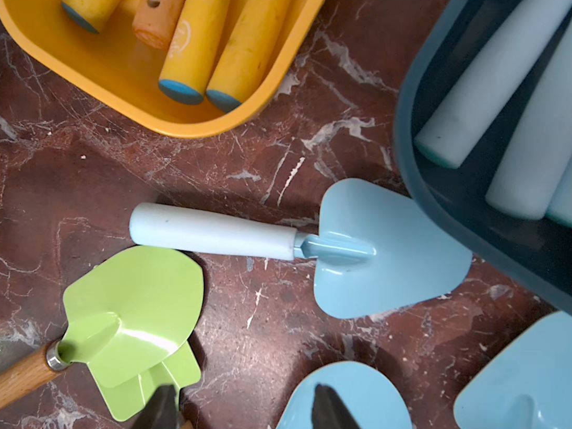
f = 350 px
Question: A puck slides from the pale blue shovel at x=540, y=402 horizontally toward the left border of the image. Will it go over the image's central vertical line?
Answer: yes

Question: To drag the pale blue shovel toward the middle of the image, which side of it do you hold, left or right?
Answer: left

